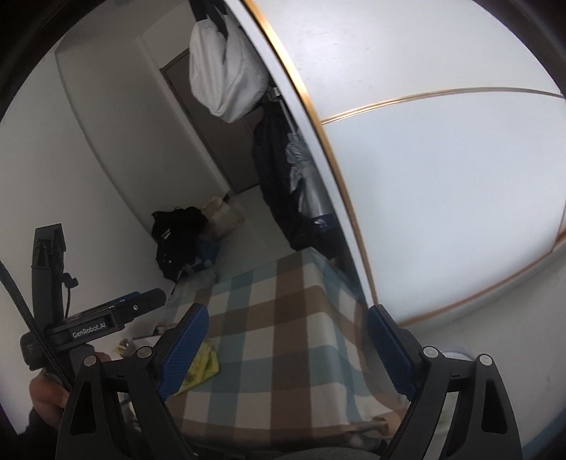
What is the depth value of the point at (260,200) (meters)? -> 2.107 meters
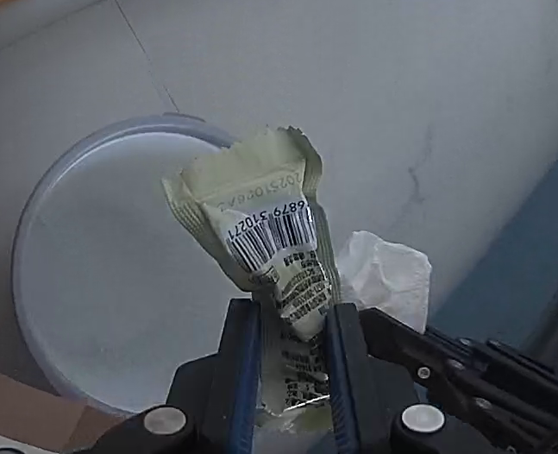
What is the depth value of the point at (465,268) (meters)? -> 0.770 meters
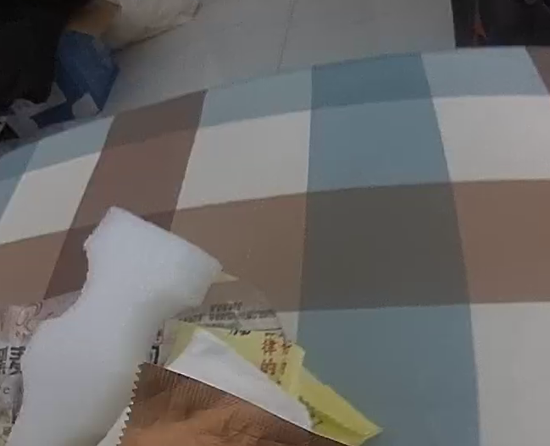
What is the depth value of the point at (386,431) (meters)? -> 0.153 meters
